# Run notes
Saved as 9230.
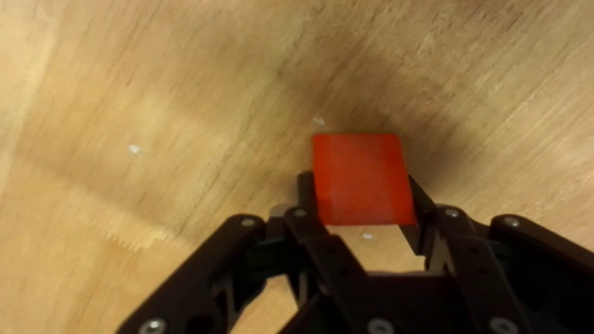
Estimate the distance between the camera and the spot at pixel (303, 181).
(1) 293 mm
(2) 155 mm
(2) 155 mm
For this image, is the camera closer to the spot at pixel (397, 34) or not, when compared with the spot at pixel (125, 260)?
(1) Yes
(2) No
(1) Yes
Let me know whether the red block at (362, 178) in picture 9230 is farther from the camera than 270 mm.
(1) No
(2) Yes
(1) No
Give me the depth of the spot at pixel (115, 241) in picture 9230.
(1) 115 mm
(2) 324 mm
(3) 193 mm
(3) 193 mm
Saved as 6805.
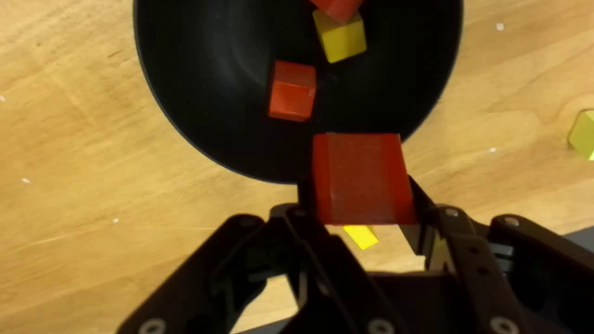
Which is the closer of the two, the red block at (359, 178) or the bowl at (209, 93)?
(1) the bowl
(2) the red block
(2) the red block
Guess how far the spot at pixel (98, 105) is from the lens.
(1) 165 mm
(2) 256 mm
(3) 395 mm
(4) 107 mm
(2) 256 mm
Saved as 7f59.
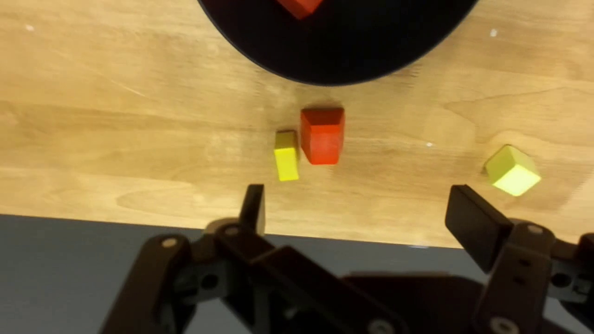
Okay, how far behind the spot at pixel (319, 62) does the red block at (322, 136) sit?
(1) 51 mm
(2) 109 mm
(1) 51 mm
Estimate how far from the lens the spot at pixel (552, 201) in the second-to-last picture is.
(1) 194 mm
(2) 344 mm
(2) 344 mm
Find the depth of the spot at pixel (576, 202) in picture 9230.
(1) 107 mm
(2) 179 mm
(2) 179 mm
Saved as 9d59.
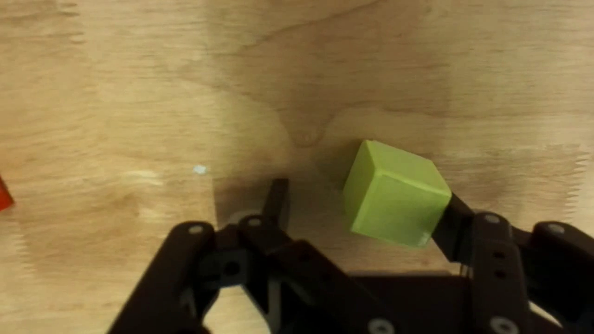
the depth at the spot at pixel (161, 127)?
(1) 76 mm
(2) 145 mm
(2) 145 mm
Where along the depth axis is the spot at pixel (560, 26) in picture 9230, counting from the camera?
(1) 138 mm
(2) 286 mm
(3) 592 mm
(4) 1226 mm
(1) 138 mm
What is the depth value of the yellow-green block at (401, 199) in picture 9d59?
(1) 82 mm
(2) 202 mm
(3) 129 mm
(3) 129 mm
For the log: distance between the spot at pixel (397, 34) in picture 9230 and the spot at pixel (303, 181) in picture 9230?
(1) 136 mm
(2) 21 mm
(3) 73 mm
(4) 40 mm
(3) 73 mm
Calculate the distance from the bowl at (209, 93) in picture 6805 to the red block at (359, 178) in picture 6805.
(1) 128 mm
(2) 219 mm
(1) 128 mm
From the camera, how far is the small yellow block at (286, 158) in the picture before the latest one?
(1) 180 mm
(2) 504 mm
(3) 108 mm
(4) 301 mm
(4) 301 mm
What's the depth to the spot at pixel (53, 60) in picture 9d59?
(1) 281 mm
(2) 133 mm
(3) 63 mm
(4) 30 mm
(2) 133 mm
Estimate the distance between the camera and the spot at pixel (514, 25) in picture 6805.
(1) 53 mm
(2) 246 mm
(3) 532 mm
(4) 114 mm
(2) 246 mm
